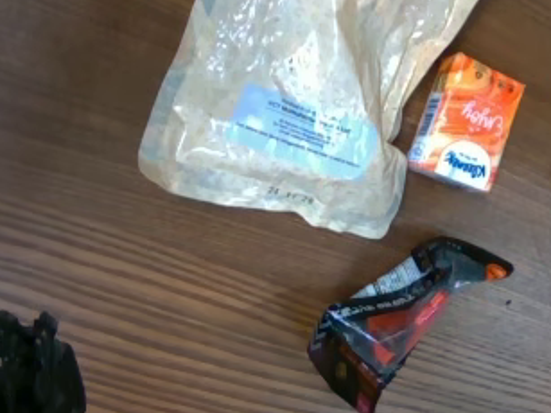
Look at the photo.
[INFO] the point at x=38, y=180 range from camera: 0.32m
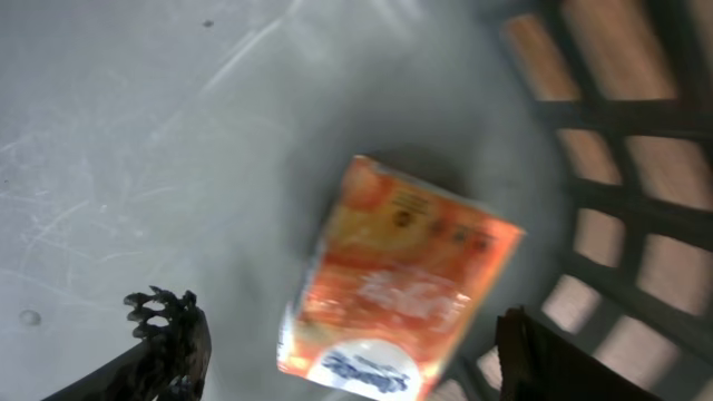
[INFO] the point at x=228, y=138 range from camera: 0.11m
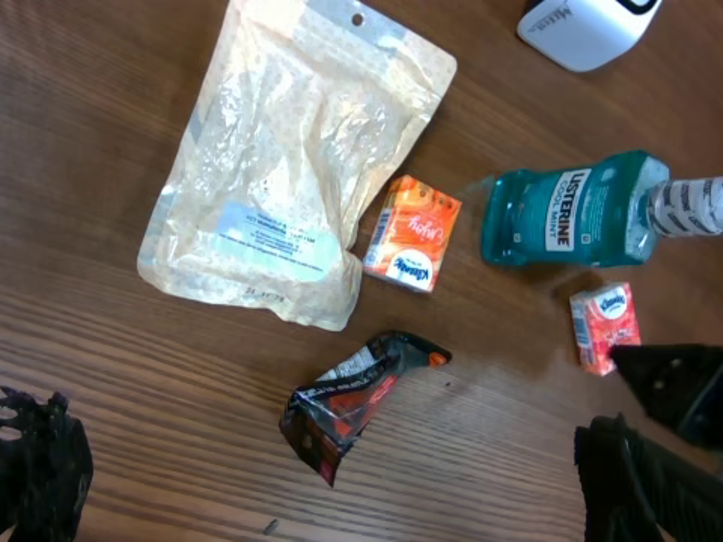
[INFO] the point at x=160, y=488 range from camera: 0.32m
